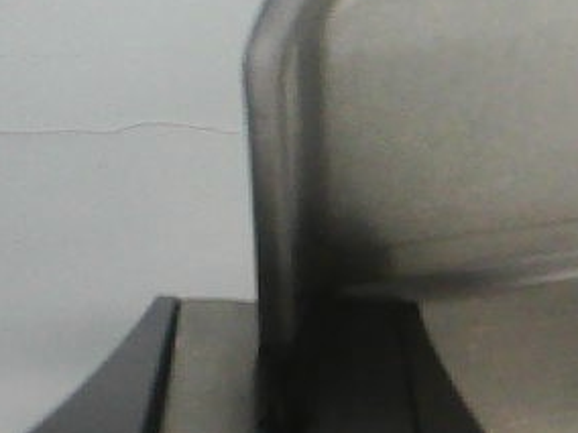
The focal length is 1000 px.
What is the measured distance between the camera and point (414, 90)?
0.119m

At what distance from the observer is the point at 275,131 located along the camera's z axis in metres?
0.113

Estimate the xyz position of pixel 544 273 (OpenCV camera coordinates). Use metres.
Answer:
(0.035, 0.008, 0.138)

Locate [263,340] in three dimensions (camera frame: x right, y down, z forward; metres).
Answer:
(-0.003, 0.013, 0.109)

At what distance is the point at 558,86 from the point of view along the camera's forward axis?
125 millimetres

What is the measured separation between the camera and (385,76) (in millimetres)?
117

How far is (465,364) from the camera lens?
141 mm

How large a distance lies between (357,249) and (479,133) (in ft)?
0.069

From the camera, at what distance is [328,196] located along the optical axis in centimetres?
12.1

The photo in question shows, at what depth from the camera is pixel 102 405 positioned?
0.091 metres

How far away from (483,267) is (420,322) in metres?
0.023

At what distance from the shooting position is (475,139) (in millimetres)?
126

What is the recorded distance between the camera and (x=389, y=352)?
0.347ft

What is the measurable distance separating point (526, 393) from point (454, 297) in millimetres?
23

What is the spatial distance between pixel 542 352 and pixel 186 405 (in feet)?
0.216

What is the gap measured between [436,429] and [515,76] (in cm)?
5.1

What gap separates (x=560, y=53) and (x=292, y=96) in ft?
0.116

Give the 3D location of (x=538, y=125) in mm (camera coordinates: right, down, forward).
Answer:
(32, -12, 127)
